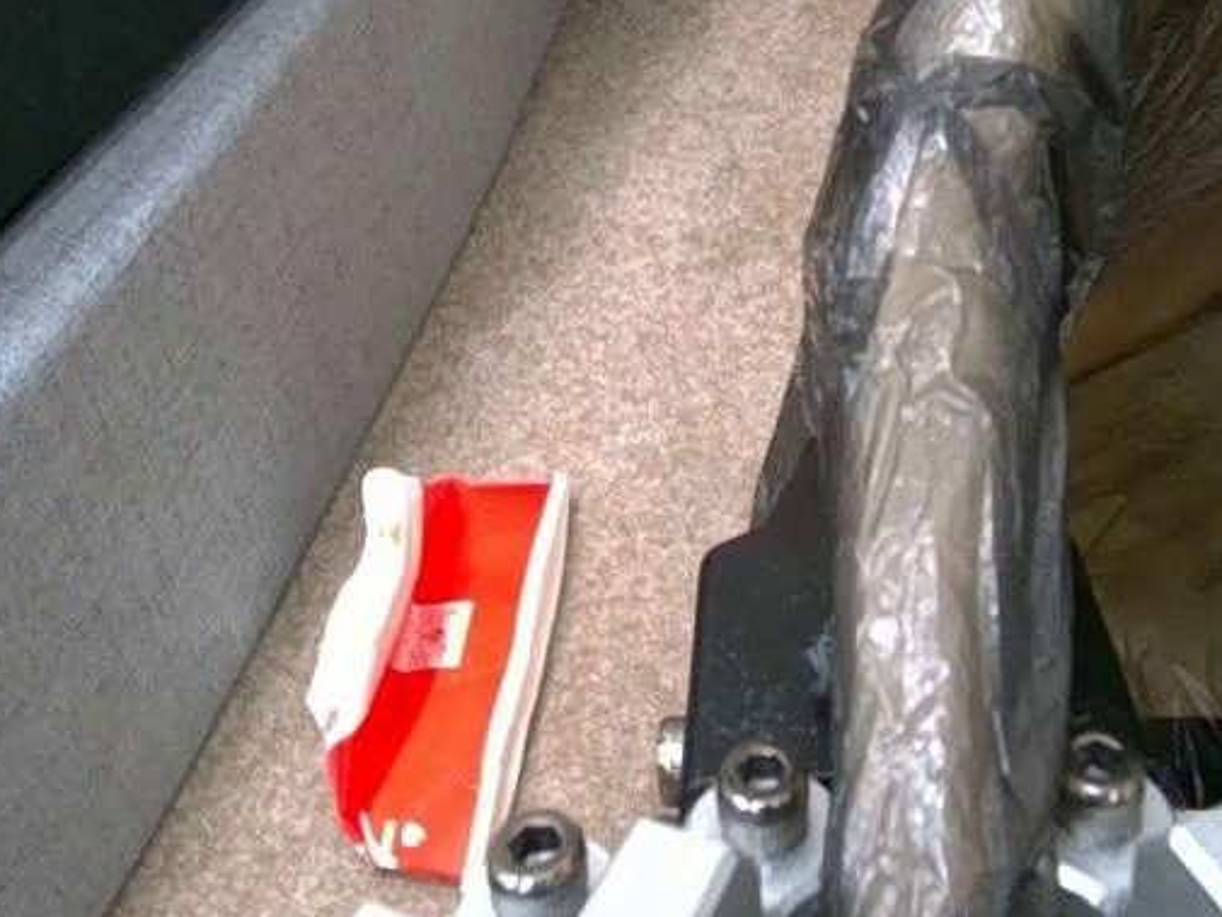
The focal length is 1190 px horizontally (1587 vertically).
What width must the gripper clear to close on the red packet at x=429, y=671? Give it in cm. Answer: approximately 9.9 centimeters
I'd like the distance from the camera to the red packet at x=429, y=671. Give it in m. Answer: approximately 0.537 meters
